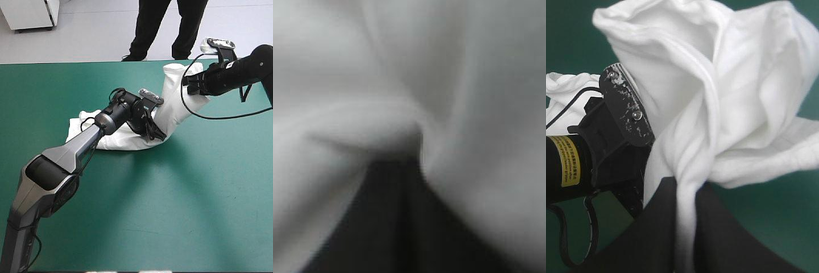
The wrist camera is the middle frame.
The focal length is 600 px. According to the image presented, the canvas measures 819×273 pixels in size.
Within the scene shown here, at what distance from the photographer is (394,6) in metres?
0.120

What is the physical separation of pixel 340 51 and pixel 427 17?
19mm

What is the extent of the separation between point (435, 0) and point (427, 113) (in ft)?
0.075

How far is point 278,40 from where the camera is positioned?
0.388ft

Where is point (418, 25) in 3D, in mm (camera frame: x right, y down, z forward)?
(2, -22, 118)

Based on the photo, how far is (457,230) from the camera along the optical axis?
0.092 metres

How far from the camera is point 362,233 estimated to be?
9.1cm

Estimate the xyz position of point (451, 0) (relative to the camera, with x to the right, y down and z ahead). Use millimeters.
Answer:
(8, -27, 118)

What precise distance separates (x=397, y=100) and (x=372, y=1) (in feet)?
0.068

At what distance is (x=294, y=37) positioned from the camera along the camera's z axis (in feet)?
0.388

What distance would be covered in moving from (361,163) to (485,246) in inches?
1.49

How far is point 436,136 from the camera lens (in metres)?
0.120

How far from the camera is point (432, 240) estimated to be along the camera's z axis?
9.0cm

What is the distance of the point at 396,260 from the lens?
0.093 metres

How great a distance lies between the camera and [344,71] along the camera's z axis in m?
0.120

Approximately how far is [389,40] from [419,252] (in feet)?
0.157

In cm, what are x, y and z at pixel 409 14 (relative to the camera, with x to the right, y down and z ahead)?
(0.0, -2.4, 11.9)

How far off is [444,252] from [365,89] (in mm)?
45
